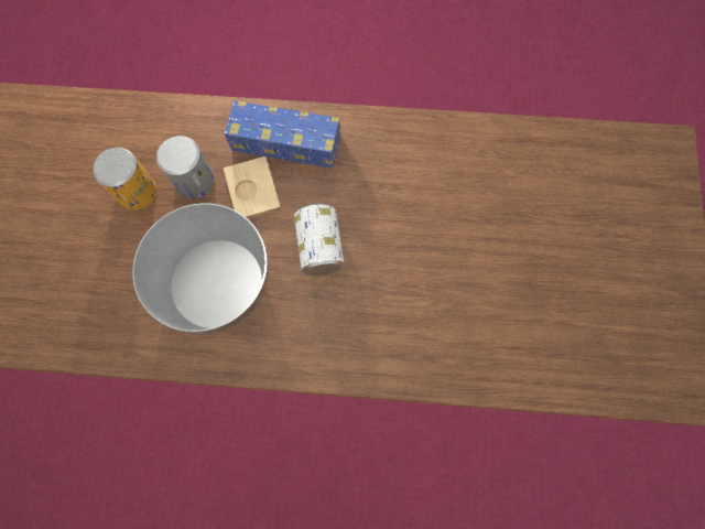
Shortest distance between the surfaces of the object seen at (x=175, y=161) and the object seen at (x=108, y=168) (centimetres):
3.5 centimetres
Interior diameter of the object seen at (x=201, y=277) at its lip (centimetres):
20.9 centimetres
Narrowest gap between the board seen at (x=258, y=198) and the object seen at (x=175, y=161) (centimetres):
2.1 centimetres
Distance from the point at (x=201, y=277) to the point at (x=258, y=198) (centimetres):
17.5 centimetres
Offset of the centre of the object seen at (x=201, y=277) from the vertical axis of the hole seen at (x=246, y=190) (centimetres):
18.1 centimetres
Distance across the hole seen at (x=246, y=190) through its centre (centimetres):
4.1 centimetres
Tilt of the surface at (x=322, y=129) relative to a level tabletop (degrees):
0 degrees
